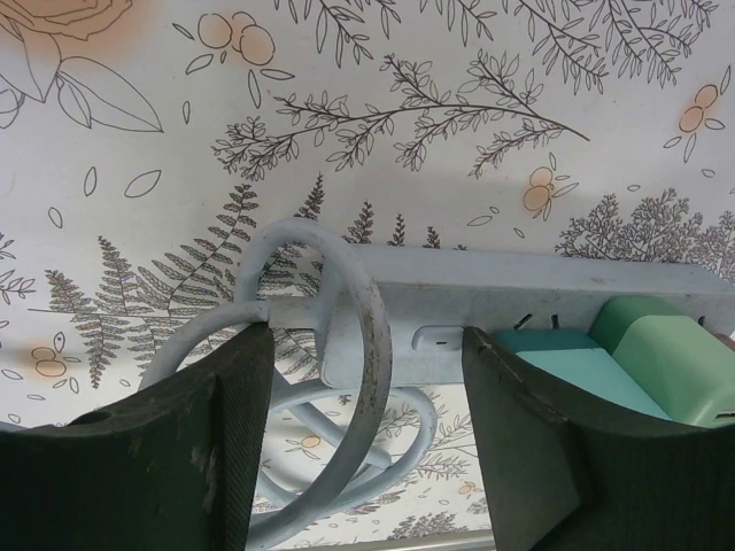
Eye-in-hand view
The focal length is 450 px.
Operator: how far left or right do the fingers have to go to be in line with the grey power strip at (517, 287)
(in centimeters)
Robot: 5 cm right.
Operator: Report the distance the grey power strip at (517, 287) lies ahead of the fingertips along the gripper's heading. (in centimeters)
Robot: Approx. 1 cm.
